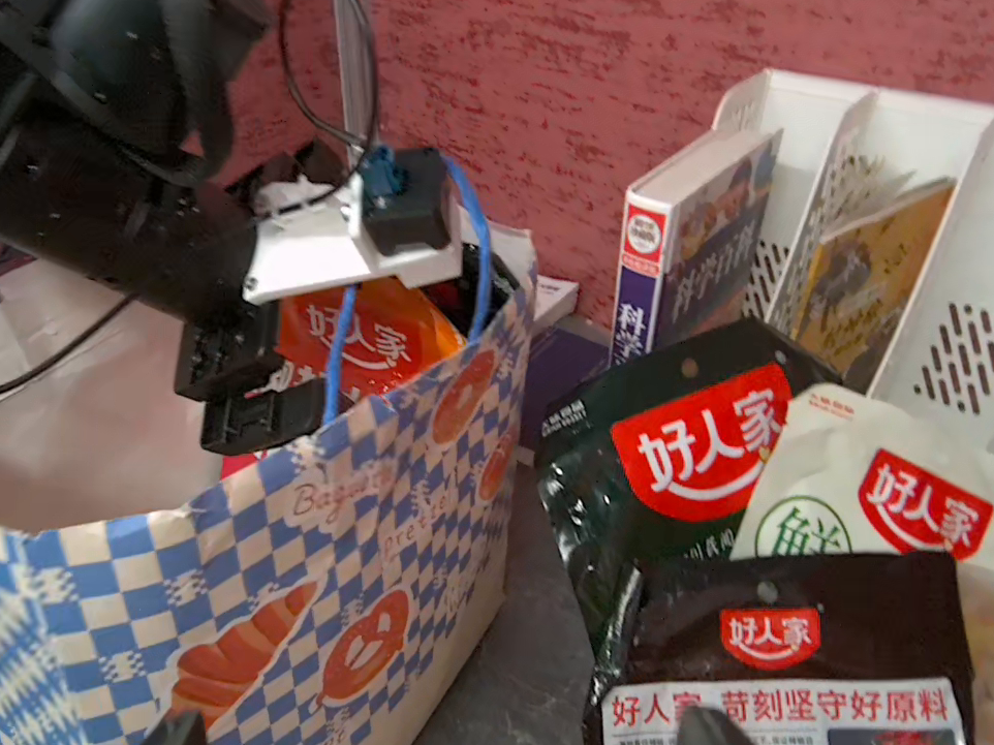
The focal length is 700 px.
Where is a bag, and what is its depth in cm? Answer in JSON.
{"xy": [290, 606], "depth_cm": 26.2}
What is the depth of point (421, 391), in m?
0.274
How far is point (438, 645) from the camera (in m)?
0.371
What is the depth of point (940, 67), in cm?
49.2
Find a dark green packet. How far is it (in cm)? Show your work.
Location: (662, 437)
Endpoints: (556, 540), (812, 358)
Apparent size = sqrt((812 - 556)**2 + (540 - 358)**2) = 314 px
Real size ~ 16.8 cm
Distance = focal length * real size / apparent size = 700 * 16.8 / 314 = 37.5 cm
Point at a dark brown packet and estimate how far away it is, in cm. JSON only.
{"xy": [882, 600], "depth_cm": 32.2}
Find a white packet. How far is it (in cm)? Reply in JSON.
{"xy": [869, 480], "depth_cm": 35.7}
